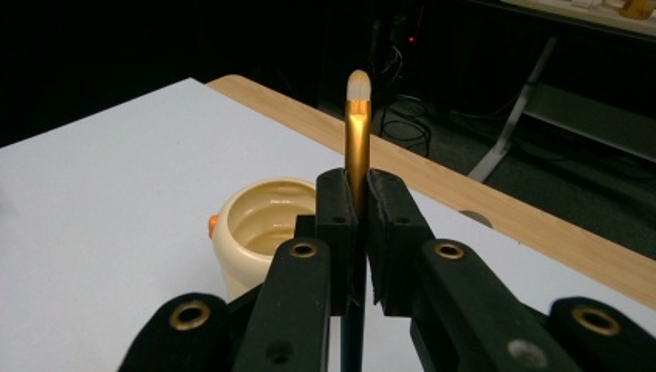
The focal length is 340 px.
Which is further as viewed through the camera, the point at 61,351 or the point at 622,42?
the point at 622,42

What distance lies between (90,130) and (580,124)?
170.0 centimetres

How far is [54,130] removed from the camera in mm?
489

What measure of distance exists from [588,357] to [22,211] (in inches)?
19.79

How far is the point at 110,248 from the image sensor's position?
0.345 meters

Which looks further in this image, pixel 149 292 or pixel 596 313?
pixel 149 292

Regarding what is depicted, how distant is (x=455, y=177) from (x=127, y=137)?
0.479 meters

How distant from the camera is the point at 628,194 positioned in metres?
1.549

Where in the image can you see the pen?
[358, 135]

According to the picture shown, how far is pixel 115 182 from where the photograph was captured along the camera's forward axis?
416 millimetres

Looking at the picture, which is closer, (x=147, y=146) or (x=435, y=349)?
(x=435, y=349)

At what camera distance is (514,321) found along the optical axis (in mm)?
51

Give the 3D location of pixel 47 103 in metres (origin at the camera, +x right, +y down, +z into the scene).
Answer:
(-0.735, -0.216, 0.876)

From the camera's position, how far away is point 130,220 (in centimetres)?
37.3

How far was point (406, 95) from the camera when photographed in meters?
2.070

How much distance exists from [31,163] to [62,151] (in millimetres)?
37

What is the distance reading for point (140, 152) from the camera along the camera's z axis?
0.462m

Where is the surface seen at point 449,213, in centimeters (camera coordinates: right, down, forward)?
(14.5, 3.3, 40.0)
